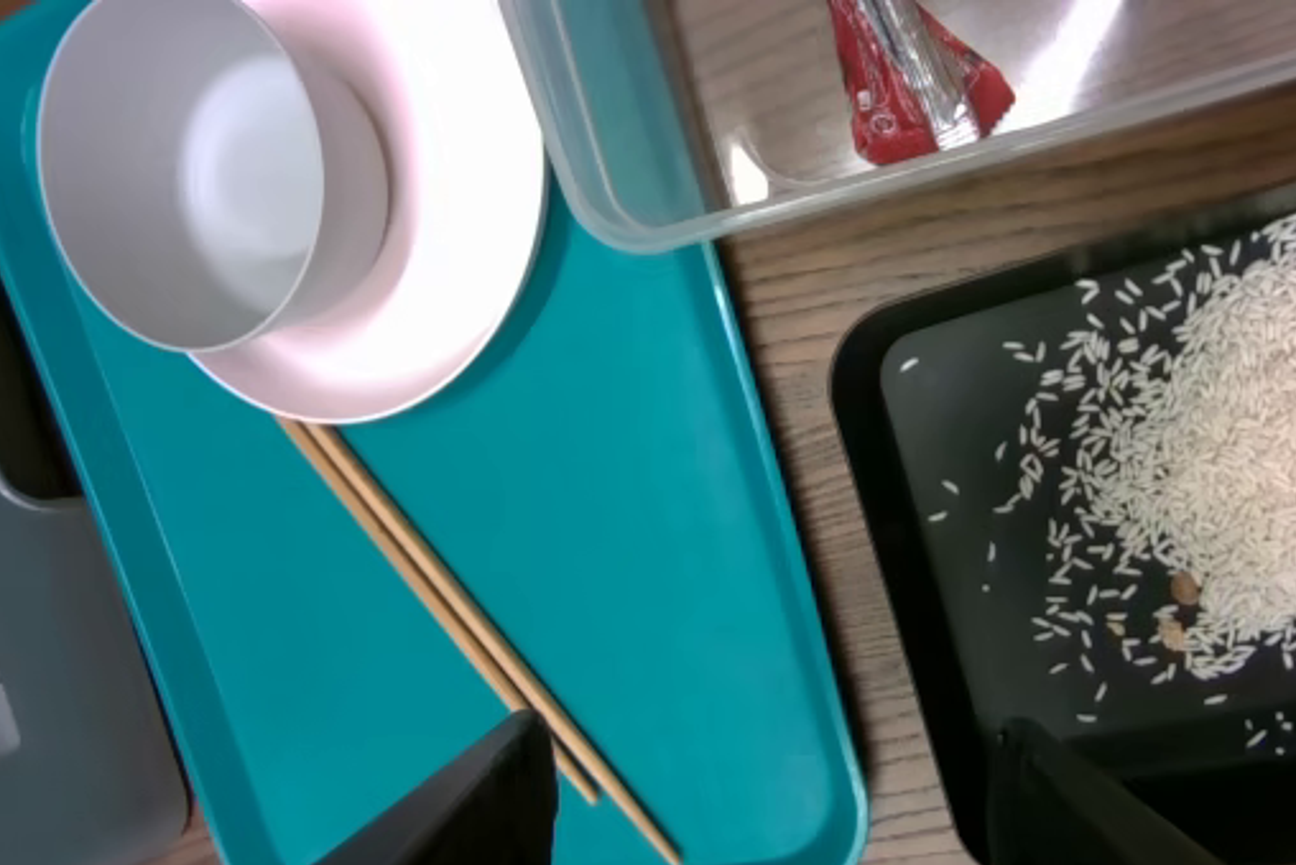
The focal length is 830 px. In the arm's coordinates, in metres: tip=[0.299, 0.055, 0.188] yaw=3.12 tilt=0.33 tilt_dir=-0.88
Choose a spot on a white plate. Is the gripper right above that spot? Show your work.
White plate: pixel (422, 52)
Where the gripper would land: (898, 459)
Gap right in the picture ≈ -0.171 m
Gap up in the picture ≈ 0.139 m
Picture right, in the arm's axes = (cos(yaw), sin(yaw)) = (cos(3.12), sin(3.12)) = (-1.000, 0.022)
Picture up, in the arm's axes = (-sin(yaw), cos(yaw)) = (-0.022, -1.000)
Move = gap right × picture right + gap up × picture up = -0.171 × (-1.000, 0.022) + 0.139 × (-0.022, -1.000) = (0.168, -0.143) m
Target = tip + move = (0.299, 0.055) + (0.168, -0.143) = (0.467, -0.088) m
Distance to move = √(0.168² + (-0.143)²) = 0.221 m
Lined up (within 0.02 m)? 0.221 ≥ 0.02, so no
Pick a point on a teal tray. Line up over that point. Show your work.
Teal tray: pixel (580, 473)
Where the gripper would land: (898, 459)
Gap right in the picture ≈ -0.118 m
Gap up in the picture ≈ -0.012 m
Picture right, in the arm's axes = (cos(yaw), sin(yaw)) = (cos(3.12), sin(3.12)) = (-1.000, 0.022)
Picture up, in the arm's axes = (-sin(yaw), cos(yaw)) = (-0.022, -1.000)
Move = gap right × picture right + gap up × picture up = -0.118 × (-1.000, 0.022) + (-0.012) × (-0.022, -1.000) = (0.118, 0.009) m
Target = tip + move = (0.299, 0.055) + (0.118, 0.009) = (0.417, 0.064) m
Distance to move = √(0.118² + 0.009²) = 0.118 m
Lined up before the move (within 0.02 m)? 0.118 ≥ 0.02, so no
